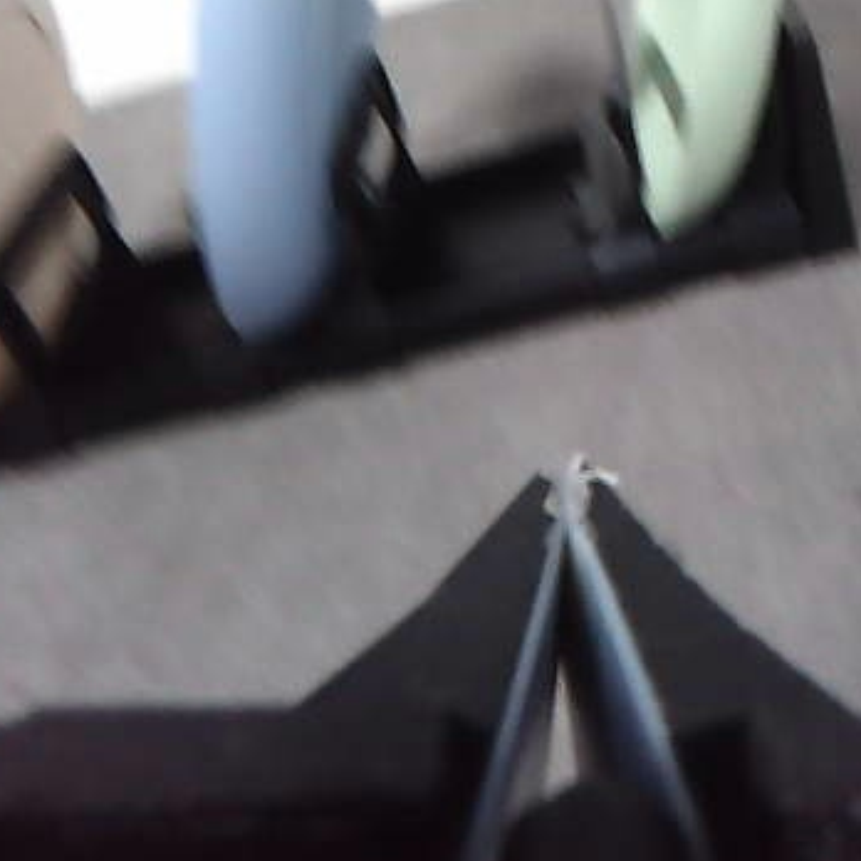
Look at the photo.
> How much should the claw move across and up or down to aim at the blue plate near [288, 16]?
Left 84mm, then up 28mm.
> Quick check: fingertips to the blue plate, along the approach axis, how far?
216mm.
